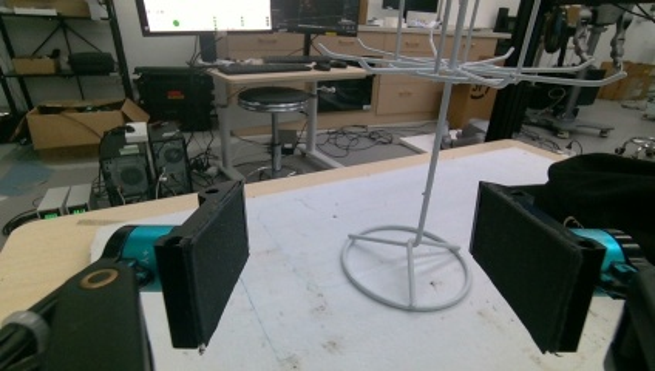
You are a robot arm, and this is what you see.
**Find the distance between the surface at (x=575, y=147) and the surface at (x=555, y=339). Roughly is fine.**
143 in

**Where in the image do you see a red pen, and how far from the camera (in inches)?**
This image doesn't seem to have a red pen in it.

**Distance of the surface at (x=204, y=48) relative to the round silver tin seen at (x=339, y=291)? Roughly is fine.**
There isn't a round silver tin in this view.

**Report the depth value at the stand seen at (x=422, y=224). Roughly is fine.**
14 in

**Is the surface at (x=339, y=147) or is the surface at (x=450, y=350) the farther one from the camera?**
the surface at (x=339, y=147)

